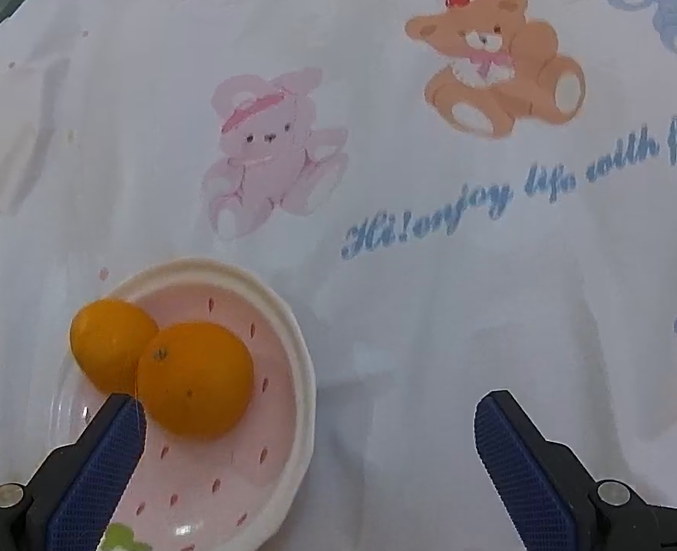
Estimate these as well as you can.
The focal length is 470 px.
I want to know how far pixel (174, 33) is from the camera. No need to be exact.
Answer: roughly 41cm
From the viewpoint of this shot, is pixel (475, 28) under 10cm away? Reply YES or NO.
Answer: NO
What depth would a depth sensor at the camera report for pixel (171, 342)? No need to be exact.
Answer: roughly 23cm
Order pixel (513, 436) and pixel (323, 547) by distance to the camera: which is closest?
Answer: pixel (513, 436)
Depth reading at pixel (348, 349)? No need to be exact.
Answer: roughly 24cm
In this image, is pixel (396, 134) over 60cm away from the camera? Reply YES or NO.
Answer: NO
